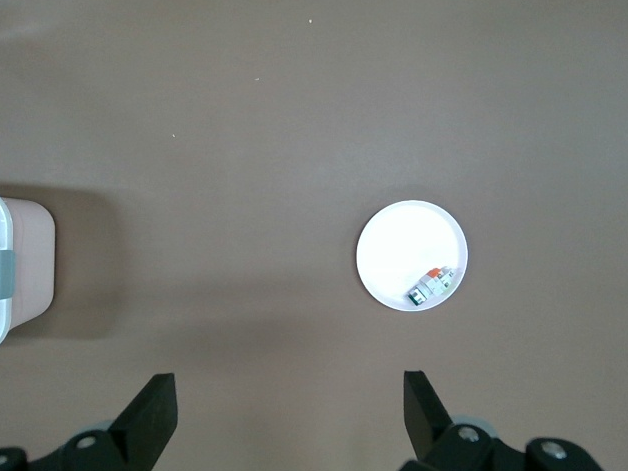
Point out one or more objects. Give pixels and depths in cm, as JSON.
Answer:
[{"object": "pale pink plate", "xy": [393, 237], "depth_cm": 64.7}]

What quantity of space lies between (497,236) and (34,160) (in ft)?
2.60

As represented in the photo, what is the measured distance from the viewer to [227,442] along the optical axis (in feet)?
2.21

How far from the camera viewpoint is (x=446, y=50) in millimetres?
637

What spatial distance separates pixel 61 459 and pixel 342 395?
0.62 meters

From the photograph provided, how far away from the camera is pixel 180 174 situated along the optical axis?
0.65 m

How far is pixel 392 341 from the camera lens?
2.177 ft

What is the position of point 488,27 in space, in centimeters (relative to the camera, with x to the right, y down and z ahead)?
(28.8, -34.3, 63.4)

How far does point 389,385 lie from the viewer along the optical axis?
668mm

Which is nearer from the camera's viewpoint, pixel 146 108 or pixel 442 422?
pixel 442 422

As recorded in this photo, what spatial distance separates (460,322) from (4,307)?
682 millimetres

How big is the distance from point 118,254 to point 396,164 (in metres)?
0.49

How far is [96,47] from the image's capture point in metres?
0.64

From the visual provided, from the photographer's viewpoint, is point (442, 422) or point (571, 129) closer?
point (442, 422)

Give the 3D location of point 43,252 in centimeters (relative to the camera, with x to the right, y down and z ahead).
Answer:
(-42.8, 2.7, 60.7)

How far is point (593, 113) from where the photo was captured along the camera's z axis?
0.64 m

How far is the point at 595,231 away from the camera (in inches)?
25.67
